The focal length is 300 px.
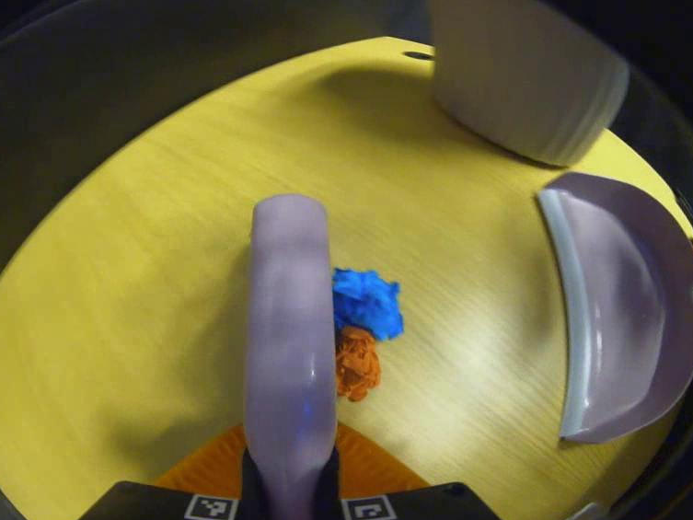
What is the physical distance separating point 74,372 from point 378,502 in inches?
8.78

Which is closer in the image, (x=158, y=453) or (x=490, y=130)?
(x=158, y=453)

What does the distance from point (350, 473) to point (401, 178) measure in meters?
0.210

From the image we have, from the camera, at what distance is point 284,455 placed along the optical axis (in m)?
0.083

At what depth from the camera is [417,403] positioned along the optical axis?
143 mm

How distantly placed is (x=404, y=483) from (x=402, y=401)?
0.231 ft

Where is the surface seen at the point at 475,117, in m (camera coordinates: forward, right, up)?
(0.235, 0.132, 0.157)

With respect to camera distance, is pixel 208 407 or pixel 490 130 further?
pixel 490 130

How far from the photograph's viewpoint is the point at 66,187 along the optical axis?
203 mm

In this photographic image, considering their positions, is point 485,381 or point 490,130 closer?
point 485,381

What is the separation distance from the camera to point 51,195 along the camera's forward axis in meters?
0.188

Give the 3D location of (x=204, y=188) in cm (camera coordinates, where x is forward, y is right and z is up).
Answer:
(20.6, -10.7, 6.7)

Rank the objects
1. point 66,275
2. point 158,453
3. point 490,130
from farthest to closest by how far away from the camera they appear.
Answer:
1. point 490,130
2. point 66,275
3. point 158,453

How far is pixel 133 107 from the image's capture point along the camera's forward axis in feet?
0.704

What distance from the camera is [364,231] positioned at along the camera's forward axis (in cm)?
19.1

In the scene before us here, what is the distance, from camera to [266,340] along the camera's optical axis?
0.108 meters

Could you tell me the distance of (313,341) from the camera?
0.111 metres

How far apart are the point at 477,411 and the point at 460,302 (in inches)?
3.00

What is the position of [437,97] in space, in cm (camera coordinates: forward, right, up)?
(26.6, 10.9, 20.2)

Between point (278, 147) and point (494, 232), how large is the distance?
185 mm

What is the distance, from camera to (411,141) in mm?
237

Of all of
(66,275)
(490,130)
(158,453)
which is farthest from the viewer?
(490,130)

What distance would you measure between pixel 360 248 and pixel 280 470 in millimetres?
145
